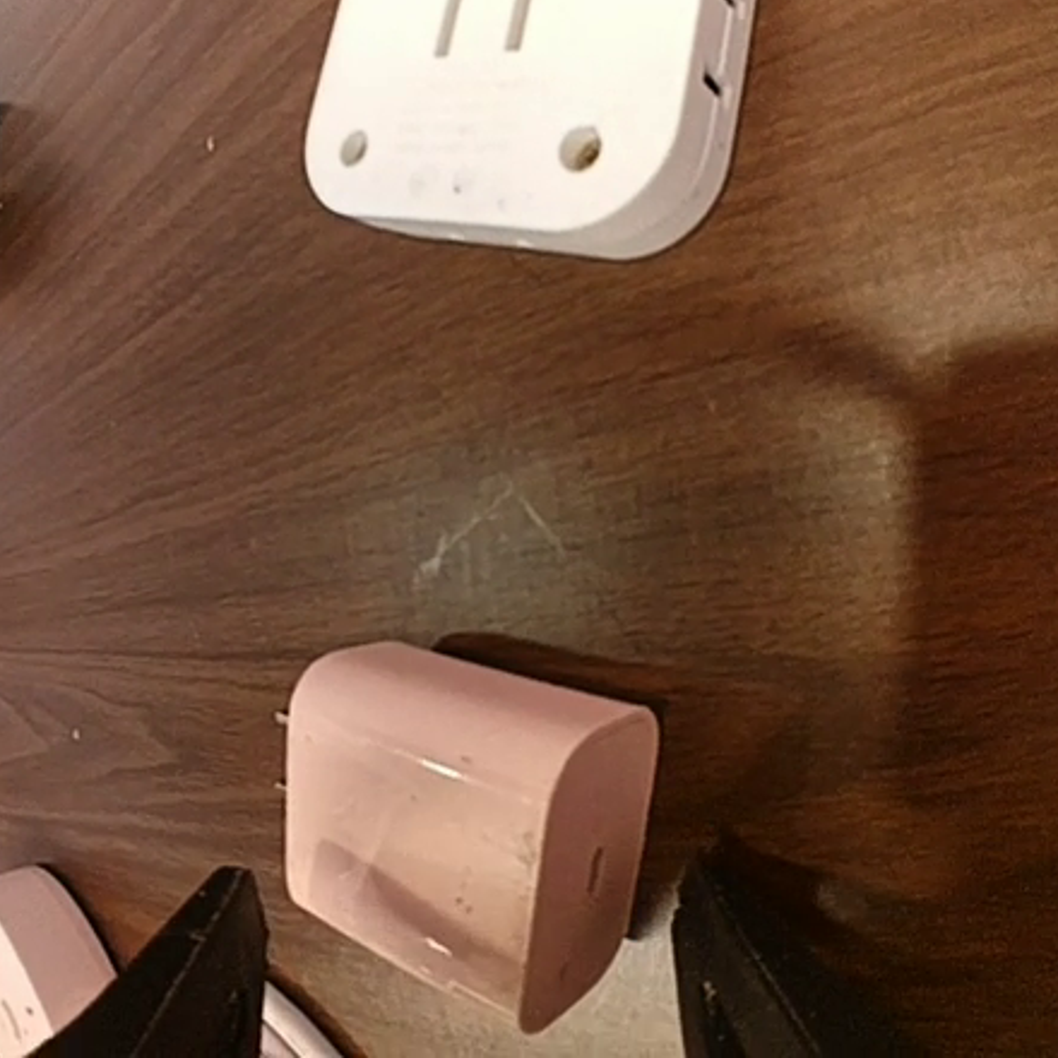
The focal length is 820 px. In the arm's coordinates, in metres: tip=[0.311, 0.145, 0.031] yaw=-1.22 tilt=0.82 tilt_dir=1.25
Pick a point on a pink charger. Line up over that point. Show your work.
Pink charger: at (470, 825)
Spot straight below the gripper: (469, 912)
Gap right in the image ≈ 0.005 m
Gap up in the image ≈ 0.015 m
Image right, in the arm's axes = (cos(yaw), sin(yaw)) = (cos(-1.22), sin(-1.22)) = (0.344, -0.939)
Image up, in the arm's axes = (-sin(yaw), cos(yaw)) = (0.939, 0.344)
Move = gap right × image right + gap up × image up = 0.005 × (0.344, -0.939) + 0.015 × (0.939, 0.344) = (0.016, 0.000) m
Goal = tip + move = (0.311, 0.145) + (0.016, 0.000) = (0.327, 0.145) m
Distance to move = √(0.016² + 0.000²) = 0.016 m
Lined up before moving (within 0.02 m)? 0.016 < 0.02, so yes
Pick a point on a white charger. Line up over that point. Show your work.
White charger: at (532, 73)
Spot straight below the gripper: (469, 912)
Gap right in the image ≈ 0.010 m
Gap up in the image ≈ 0.105 m
Image right, in the arm's axes = (cos(yaw), sin(yaw)) = (cos(-1.22), sin(-1.22)) = (0.344, -0.939)
Image up, in the arm's axes = (-sin(yaw), cos(yaw)) = (0.939, 0.344)
Move = gap right × image right + gap up × image up = 0.010 × (0.344, -0.939) + 0.105 × (0.939, 0.344) = (0.102, 0.027) m
Goal = tip + move = (0.311, 0.145) + (0.102, 0.027) = (0.413, 0.172) m
Distance to move = √(0.102² + 0.027²) = 0.106 m
Lined up before moving (within 0.02 m)? 0.106 ≥ 0.02, so no
